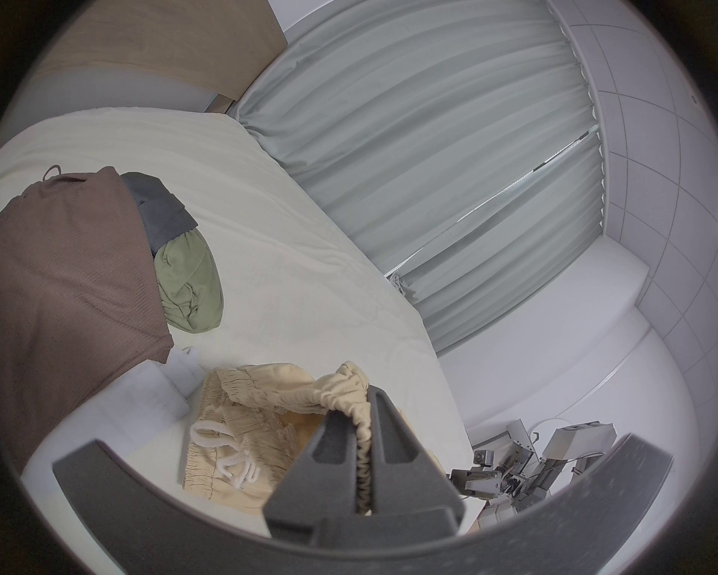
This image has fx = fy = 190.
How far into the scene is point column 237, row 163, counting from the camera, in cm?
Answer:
approximately 51.4 centimetres
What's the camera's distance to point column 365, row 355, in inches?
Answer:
approximately 20.5 inches
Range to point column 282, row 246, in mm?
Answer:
approximately 485 millimetres
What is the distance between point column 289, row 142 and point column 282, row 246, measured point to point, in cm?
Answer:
approximately 76.1 centimetres
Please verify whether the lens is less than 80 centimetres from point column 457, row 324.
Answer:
no
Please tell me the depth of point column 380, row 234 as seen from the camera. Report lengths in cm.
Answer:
approximately 124.9 centimetres
